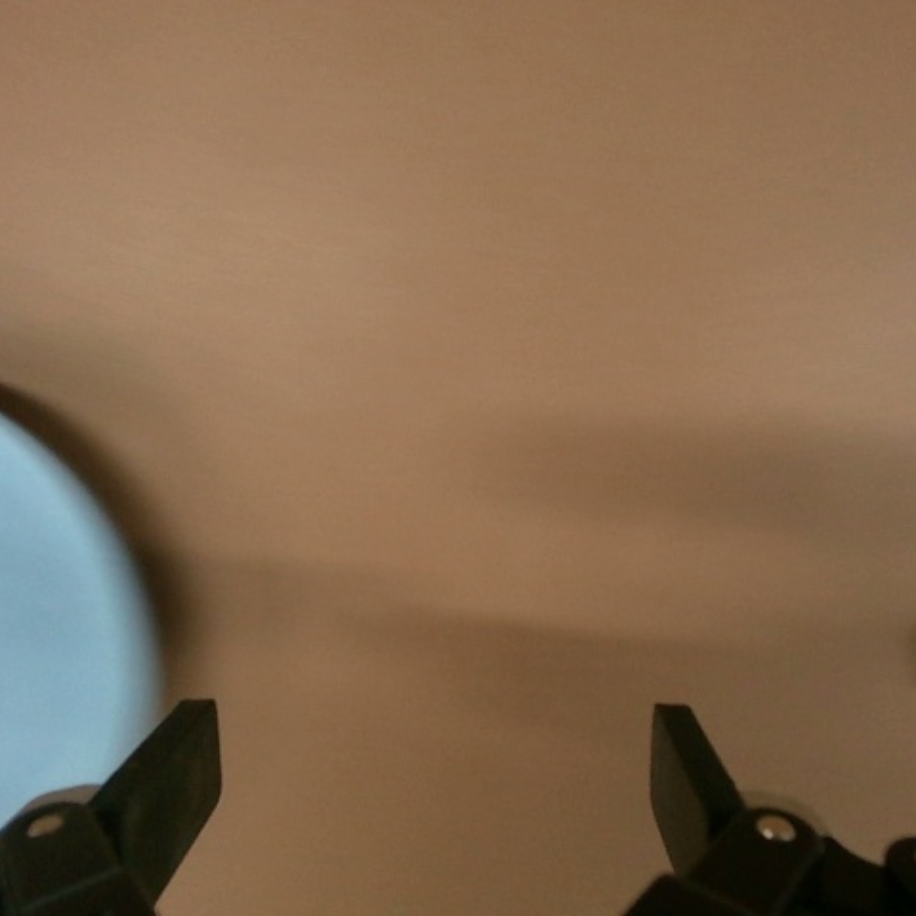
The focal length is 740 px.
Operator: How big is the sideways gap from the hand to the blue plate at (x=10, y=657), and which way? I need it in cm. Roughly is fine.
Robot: I'd say 16 centimetres left.
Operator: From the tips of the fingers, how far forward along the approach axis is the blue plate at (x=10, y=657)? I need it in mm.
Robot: About 96 millimetres, forward only.
